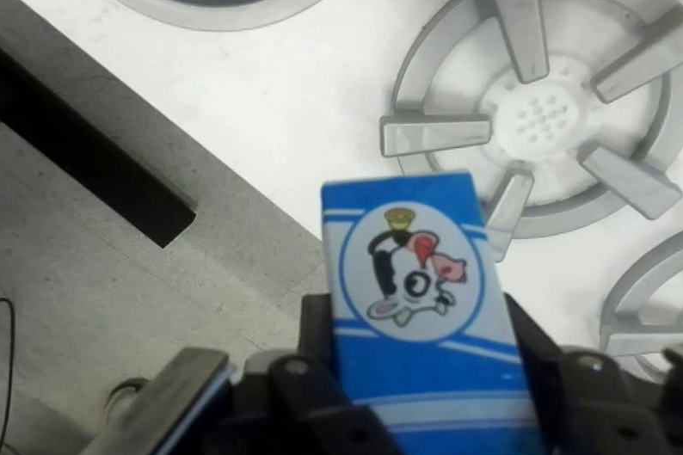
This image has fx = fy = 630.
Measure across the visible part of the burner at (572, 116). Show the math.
True size ≈ 13.3 cm
Edge pixels: (402, 68), (682, 148)
Size in pixels = sqrt((682 - 402)^2 + (148 - 68)^2) = 291 px
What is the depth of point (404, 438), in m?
0.125
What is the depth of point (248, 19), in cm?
27.8
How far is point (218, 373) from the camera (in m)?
0.120
